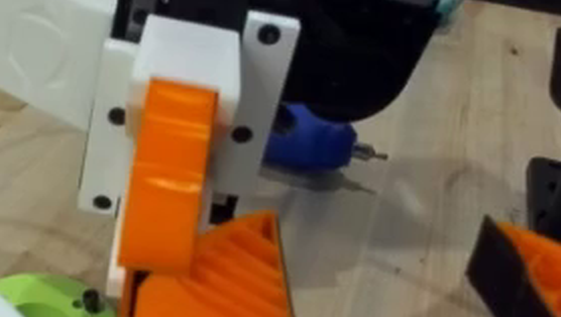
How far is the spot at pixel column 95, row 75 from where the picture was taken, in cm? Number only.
24.1
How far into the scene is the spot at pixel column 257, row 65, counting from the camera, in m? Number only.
0.244
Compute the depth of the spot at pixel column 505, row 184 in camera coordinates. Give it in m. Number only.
0.573
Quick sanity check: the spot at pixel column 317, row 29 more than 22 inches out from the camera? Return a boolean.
false
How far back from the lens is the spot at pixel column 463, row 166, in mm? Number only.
587
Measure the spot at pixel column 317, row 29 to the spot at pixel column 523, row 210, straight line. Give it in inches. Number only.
11.4
